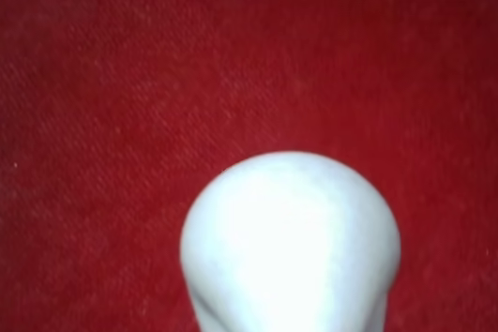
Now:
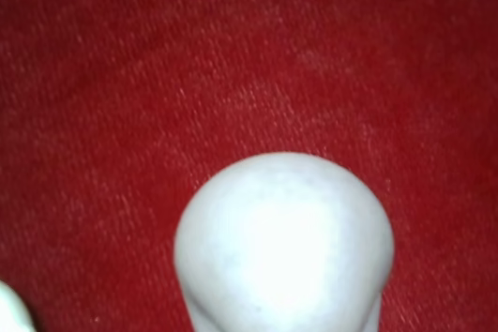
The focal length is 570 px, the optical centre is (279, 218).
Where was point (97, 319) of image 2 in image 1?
[15, 166]
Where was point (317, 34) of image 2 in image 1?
out of view
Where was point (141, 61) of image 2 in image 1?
out of view
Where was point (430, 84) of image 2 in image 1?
out of view
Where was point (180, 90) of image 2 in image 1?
out of view
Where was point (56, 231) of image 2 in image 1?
out of view
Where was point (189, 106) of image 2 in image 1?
out of view
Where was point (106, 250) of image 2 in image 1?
[8, 111]
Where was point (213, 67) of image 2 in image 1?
out of view
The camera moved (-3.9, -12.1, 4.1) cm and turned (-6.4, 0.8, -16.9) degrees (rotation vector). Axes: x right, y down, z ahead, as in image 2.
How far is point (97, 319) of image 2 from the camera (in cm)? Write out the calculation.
Same point in image 1: (15, 166)
Lens distortion: small
With the camera's turn undone = (15, 166) rotated by (6.4, -0.8, 16.9) degrees = (36, 23)
Parallax in y = 23 - 319 = -296 px
Pixels from centre = 23 - 218 = -195 px
Depth = (focal length · move down - pixels from centre · move ahead) / parallax = (570 · (-12.1) - (-195) · 4.1) / (-296) = (-6897 - (-799.5)) / (-296) = -6097.5 / (-296) = 20.6 cm
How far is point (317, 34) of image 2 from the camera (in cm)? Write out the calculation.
Same point in image 1: out of view, so can't triangulate
Depth ≈ 20.1 cm
